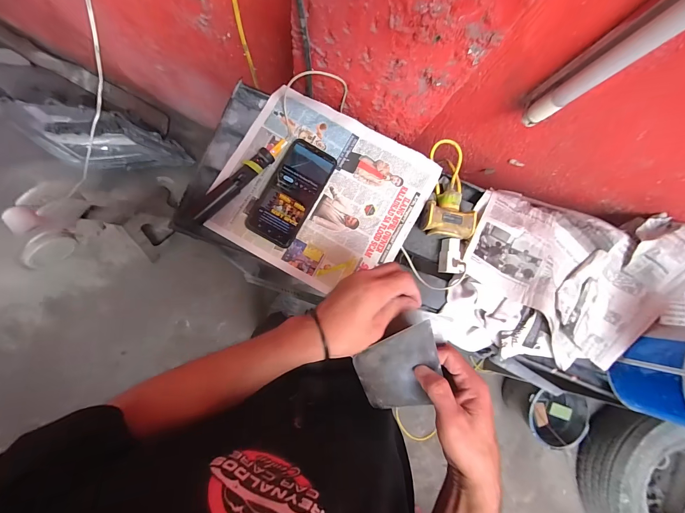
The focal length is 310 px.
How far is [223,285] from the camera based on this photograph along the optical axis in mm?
1324

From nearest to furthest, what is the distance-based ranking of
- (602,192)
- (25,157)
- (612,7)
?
1. (612,7)
2. (602,192)
3. (25,157)

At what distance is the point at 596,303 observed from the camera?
0.553 m

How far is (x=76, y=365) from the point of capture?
1.271 meters

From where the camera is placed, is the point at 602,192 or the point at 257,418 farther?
the point at 602,192

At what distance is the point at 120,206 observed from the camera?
3.393 ft

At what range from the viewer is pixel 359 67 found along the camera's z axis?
1.505ft

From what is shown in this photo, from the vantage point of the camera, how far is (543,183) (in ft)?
2.138

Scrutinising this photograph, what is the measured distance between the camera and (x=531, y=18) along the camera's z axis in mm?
362

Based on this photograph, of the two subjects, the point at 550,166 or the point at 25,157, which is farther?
the point at 25,157

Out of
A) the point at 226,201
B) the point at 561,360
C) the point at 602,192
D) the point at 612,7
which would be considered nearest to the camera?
the point at 612,7

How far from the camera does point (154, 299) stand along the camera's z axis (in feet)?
4.334

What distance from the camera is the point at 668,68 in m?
0.348

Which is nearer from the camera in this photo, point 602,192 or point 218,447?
point 218,447

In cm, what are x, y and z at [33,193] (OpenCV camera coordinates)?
(-72.9, -14.8, 72.5)

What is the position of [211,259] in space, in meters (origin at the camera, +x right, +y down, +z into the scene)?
(-0.557, 0.012, 1.306)

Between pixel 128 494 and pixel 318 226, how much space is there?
39.1 cm

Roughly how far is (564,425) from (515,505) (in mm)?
470

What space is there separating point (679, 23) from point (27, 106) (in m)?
1.700

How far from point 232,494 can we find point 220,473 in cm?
1.7

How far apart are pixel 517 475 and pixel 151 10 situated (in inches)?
81.25

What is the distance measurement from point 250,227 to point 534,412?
1.301m

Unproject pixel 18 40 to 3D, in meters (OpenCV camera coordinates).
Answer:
(-1.251, -0.836, 1.184)
